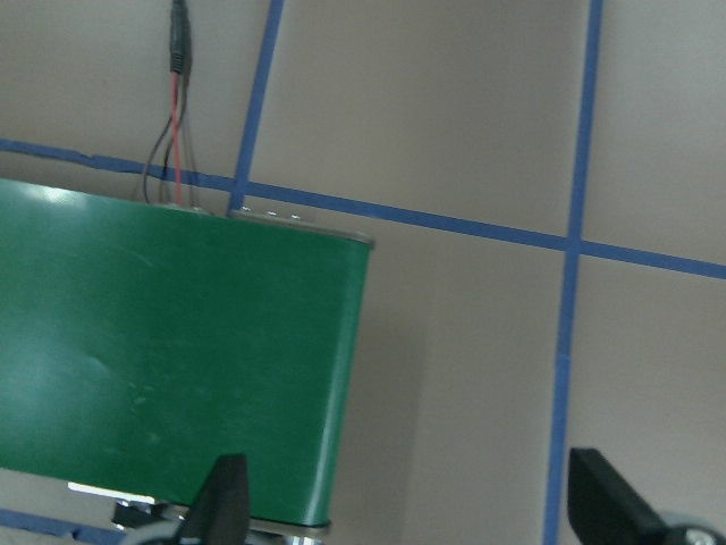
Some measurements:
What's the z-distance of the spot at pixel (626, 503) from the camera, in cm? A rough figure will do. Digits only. 12
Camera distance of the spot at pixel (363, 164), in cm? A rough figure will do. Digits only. 38
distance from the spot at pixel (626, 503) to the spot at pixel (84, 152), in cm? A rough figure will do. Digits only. 39
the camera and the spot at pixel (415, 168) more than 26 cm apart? yes
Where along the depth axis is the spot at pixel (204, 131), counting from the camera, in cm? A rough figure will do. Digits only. 38
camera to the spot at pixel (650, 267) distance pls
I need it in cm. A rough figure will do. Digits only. 37
